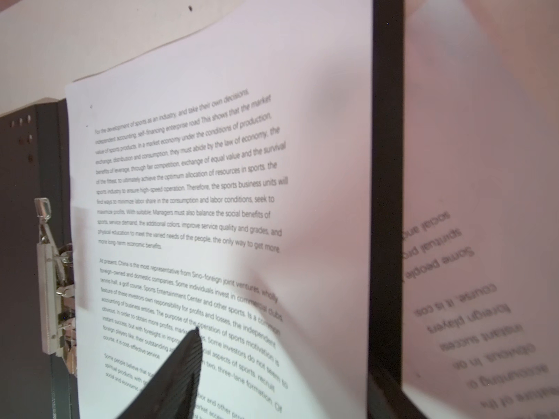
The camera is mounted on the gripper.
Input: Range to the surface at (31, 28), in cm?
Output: Around 18.6 cm
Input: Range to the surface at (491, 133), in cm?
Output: Around 7.8 cm
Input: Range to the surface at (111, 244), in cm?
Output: Around 15.2 cm
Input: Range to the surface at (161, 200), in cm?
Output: Around 13.3 cm
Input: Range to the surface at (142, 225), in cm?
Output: Around 13.9 cm
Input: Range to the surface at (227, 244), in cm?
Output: Around 11.7 cm
